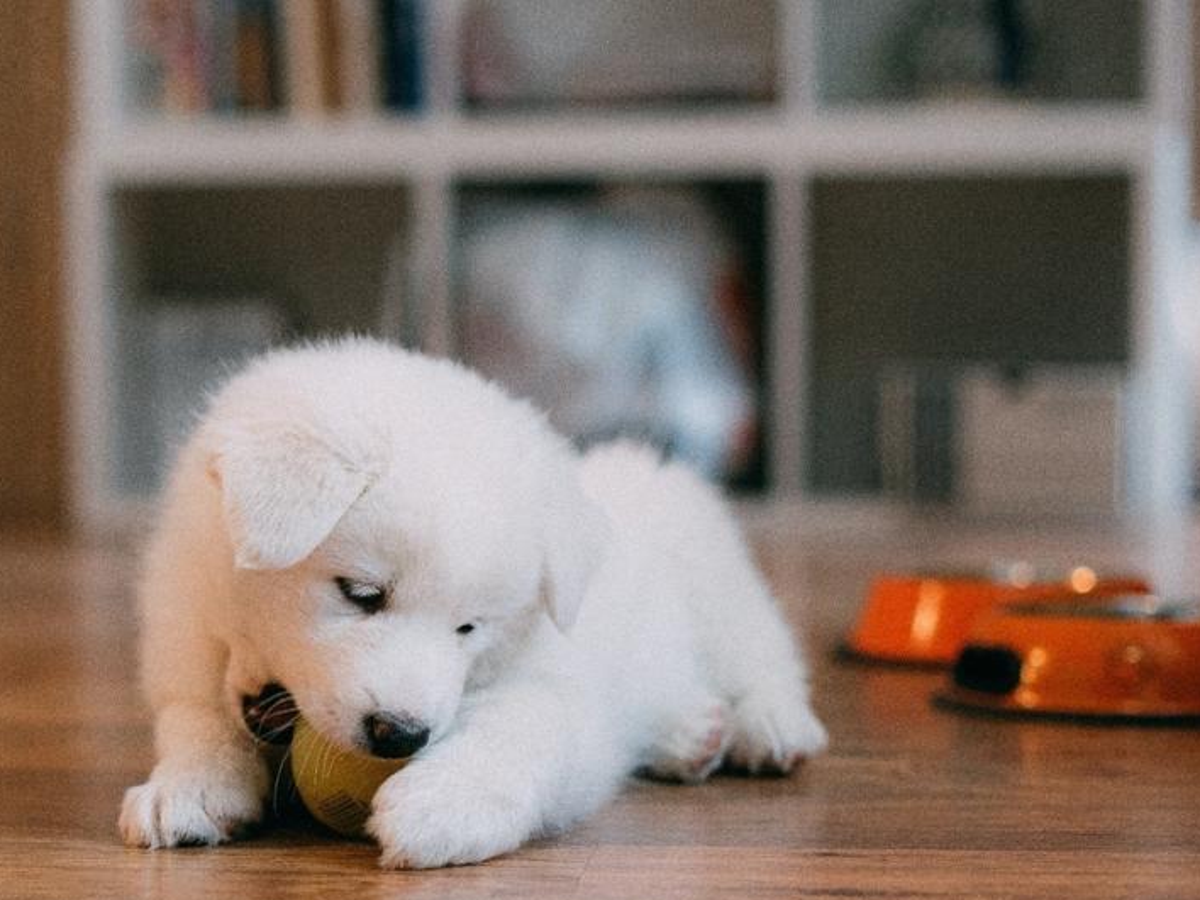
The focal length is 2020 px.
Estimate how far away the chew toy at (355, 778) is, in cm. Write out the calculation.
Edge pixels: (294, 728), (403, 767)
Actual size ≈ 7.8 cm
Size in the image = √((403 − 294)² + (767 − 728)²) = 116 px
Distance = focal length × actual size / size in the image = 2020 × 7.8 / 116 = 135.8 cm
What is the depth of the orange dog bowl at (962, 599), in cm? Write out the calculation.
Edge pixels: (857, 611), (1148, 592)
Actual size ≈ 34.6 cm
Size in the image = √((1148 − 857)² + (611 − 592)²) = 292 px
Distance = focal length × actual size / size in the image = 2020 × 34.6 / 292 = 239.4 cm
